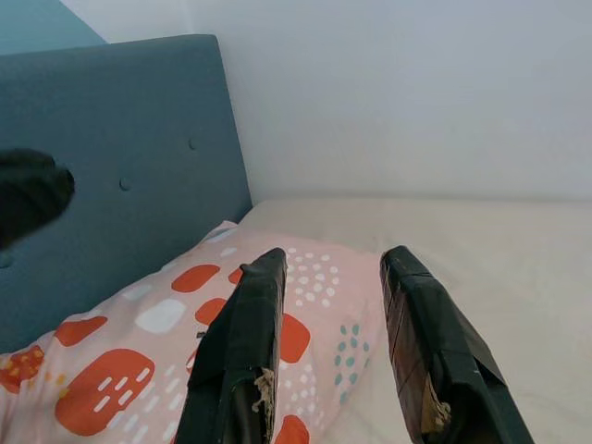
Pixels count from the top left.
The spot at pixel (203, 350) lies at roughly 67 mm from the camera.
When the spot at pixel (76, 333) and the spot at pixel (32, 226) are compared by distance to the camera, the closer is the spot at pixel (32, 226).
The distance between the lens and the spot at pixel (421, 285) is 80 mm.
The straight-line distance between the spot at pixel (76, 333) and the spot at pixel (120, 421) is 128 mm.
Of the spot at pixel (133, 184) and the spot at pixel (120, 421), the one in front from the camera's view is the spot at pixel (120, 421).
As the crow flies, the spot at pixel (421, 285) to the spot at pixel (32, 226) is 152 mm.
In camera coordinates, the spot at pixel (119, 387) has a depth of 378 mm.
